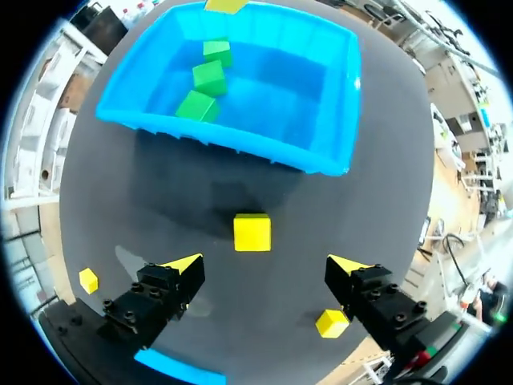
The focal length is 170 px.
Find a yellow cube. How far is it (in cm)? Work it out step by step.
Position in the image: (252, 231)
Edge pixels: (233, 233), (271, 233)
Apparent size = 271 - 233 = 38 px
True size ≈ 3.2 cm
Depth = focal length × true size / apparent size = 170 × 3.2 / 38 = 14.3 cm
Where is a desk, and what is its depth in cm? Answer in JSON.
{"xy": [365, 201], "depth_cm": 18.2}
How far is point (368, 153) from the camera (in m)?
0.18
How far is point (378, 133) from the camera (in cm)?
18.1
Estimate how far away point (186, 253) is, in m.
0.17
